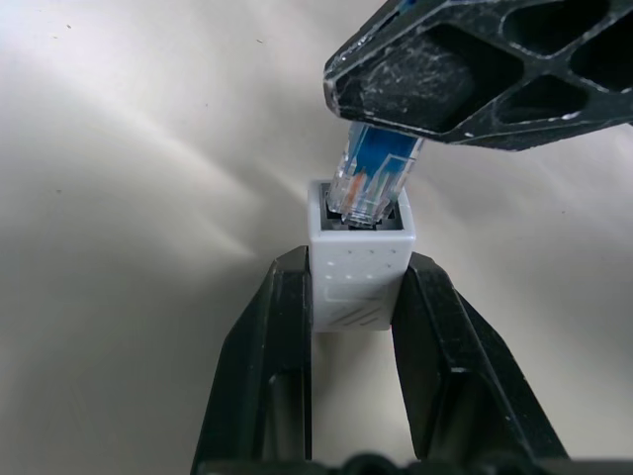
> Tell me: the point at (341, 340) or the point at (240, 87), which is nearer the camera? Answer in a sentence.
The point at (341, 340) is the nearer one.
> Locate the white coupler and estimate the distance from the camera (centimetres). Don't guess: give "n/a" if it isn't shown.
(359, 283), 8.3 cm
> I need to know which is nearer the camera, the point at (512, 211) or the point at (394, 196). Answer in a sentence.
The point at (394, 196) is in front.
